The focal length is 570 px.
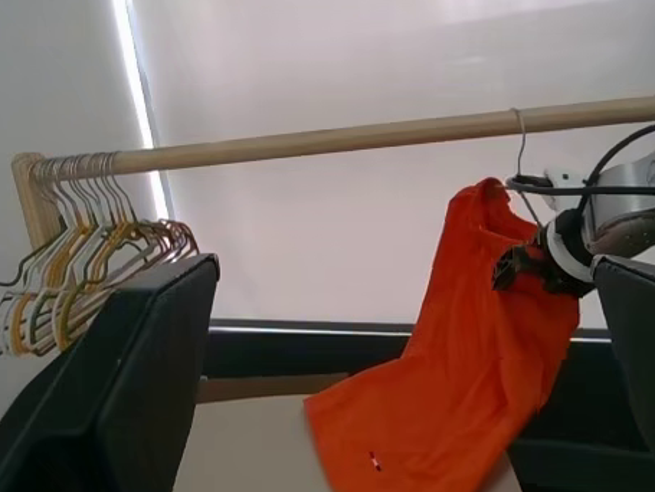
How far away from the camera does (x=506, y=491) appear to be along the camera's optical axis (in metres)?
0.505

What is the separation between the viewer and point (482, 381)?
581 millimetres

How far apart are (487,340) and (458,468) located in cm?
13.4

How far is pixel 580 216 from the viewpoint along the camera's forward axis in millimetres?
442

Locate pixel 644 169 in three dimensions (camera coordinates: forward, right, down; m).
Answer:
(0.398, 0.227, -0.056)

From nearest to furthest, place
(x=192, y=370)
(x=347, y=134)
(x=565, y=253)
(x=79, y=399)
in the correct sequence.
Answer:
1. (x=79, y=399)
2. (x=192, y=370)
3. (x=565, y=253)
4. (x=347, y=134)

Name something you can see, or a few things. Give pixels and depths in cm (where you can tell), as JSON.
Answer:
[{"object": "rail", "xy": [367, 137], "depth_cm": 64.3}, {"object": "thin wire hanger", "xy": [523, 130]}, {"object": "shorts", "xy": [454, 389], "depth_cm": 61.1}]

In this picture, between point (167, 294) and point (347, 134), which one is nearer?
point (167, 294)

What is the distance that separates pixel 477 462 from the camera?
0.518m

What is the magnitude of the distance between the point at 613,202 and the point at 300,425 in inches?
17.37

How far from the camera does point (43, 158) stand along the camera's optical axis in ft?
2.615

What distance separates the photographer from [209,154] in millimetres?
764

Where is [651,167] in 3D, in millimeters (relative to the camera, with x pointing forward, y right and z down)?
(392, 230, -56)

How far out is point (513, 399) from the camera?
0.531m

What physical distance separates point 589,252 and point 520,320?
13.2 centimetres

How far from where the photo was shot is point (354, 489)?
552 mm

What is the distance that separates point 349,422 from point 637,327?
59.2cm
